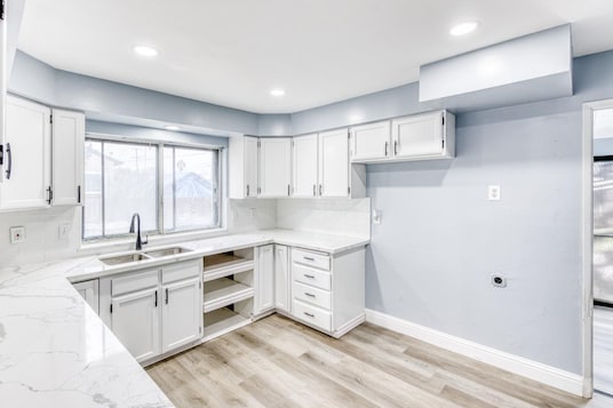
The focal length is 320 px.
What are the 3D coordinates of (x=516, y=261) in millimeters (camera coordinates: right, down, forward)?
(1663, 455, 2597)

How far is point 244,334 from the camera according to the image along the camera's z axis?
3.14m

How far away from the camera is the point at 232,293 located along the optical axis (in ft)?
10.8

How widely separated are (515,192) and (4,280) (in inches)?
144

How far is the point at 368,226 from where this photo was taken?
11.5 ft

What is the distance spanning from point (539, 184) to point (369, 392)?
6.57ft

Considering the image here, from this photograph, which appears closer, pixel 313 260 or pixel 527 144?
pixel 527 144

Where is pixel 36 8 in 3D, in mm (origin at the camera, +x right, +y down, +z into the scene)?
(-1388, -1002, 1556)

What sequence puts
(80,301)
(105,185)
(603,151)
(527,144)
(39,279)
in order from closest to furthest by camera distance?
(80,301) → (39,279) → (527,144) → (105,185) → (603,151)

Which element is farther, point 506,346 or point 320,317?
point 320,317

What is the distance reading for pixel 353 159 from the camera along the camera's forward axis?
3269mm

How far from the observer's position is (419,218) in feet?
10.3

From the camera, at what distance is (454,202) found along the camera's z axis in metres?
2.90

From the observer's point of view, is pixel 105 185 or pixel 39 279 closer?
pixel 39 279

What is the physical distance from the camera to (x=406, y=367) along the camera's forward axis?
2.64 metres

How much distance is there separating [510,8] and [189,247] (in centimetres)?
302

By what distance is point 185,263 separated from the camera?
2.75 metres

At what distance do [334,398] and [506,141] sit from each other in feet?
7.78

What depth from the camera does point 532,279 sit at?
8.30 feet

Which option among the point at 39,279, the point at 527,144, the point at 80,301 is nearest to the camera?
the point at 80,301

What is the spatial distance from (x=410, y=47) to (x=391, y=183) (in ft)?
4.78

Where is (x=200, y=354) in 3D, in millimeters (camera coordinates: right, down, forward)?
(-939, 1332, 2751)

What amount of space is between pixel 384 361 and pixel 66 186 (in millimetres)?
2929
